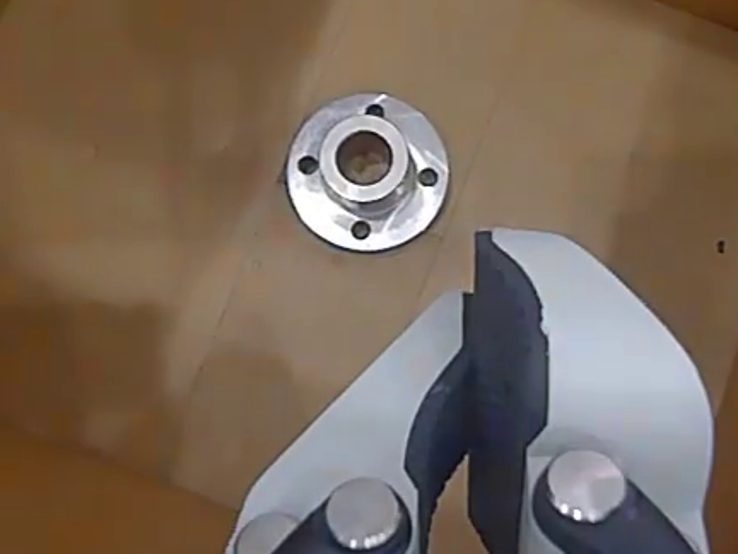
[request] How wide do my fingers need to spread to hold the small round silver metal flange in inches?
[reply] 2.2 inches
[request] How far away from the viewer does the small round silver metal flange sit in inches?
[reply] 11.4 inches
